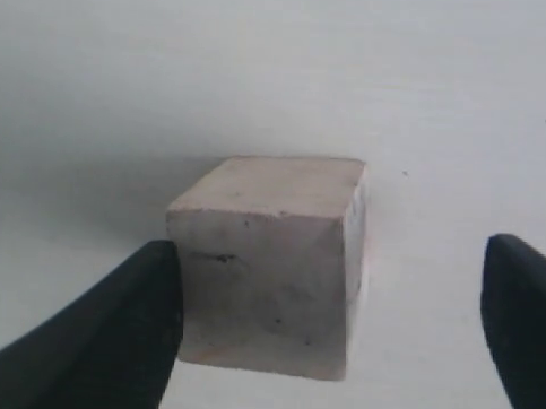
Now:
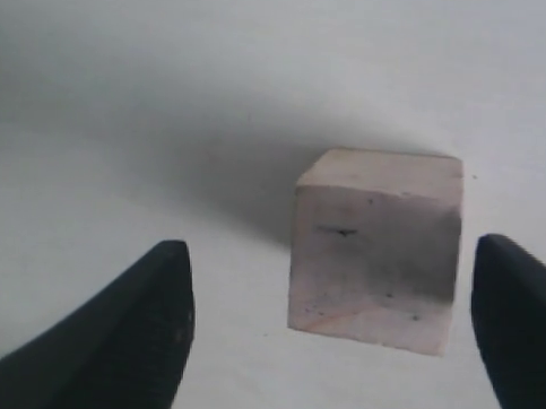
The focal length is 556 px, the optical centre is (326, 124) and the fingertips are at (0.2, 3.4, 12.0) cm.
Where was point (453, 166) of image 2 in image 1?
[352, 171]
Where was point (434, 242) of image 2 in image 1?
[317, 263]
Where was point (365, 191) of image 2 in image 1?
[239, 213]
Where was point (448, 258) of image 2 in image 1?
[333, 279]
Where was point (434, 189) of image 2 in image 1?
[320, 203]
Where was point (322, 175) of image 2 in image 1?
[201, 196]
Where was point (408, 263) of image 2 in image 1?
[293, 287]
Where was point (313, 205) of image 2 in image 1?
[186, 231]
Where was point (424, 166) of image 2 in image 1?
[320, 174]
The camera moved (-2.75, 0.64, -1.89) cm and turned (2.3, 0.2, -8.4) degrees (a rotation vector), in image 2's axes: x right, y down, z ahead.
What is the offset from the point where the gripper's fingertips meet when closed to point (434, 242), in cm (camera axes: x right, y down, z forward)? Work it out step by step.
Same point in image 1: (317, 263)
Lens distortion: small
Without the rotation = (317, 263) rotated by (-2.3, -0.2, 8.4) degrees = (293, 284)
Parallax in x = 293 - 434 = -141 px
Pixels from centre = 293 - 326 = -33 px
Depth = (focal length * move right - pixels from centre * move ahead) / parallax = (556 * (-2.75) - (-33) * (-1.89)) / (-141) = (-1529 - 62.37) / (-141) = -1591.37 / (-141) = 11.3 cm
Right of the camera = (x - centre x) * depth / focal length = (434 - 326) * 11.3 / 556 = 2.2 cm
Down from the camera = (y - centre y) * depth / focal length = (242 - 124) * 11.3 / 556 = 2.4 cm
From the fingertips = (right, down, depth) - fingertips = (2.2, 2.4, 11.3) - (0.2, 3.4, 12.0) = (2.0, -1.0, -0.7) cm
Would the fingertips close on that exact spot? maybe
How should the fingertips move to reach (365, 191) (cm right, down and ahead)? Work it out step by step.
Same point in image 1: (239, 213)
Lens distortion: small
Without the rotation = (239, 213) rotated by (-2.3, -0.2, 8.4) degrees = (223, 222)
Parallax in x = 223 - 365 = -142 px
Pixels from centre = 223 - 326 = -103 px
Depth = (focal length * move right - pixels from centre * move ahead) / parallax = (556 * (-2.75) - (-103) * (-1.89)) / (-142) = (-1529 - 194.67) / (-142) = -1723.67 / (-142) = 12.1 cm
Right of the camera = (x - centre x) * depth / focal length = (365 - 326) * 12.1 / 556 = 0.8 cm
Down from the camera = (y - centre y) * depth / focal length = (191 - 124) * 12.1 / 556 = 1.5 cm
From the fingertips = (right, down, depth) - fingertips = (0.8, 1.5, 12.1) - (0.2, 3.4, 12.0) = (0.6, -1.9, 0.1) cm
Would the fingertips close on that exact spot? maybe
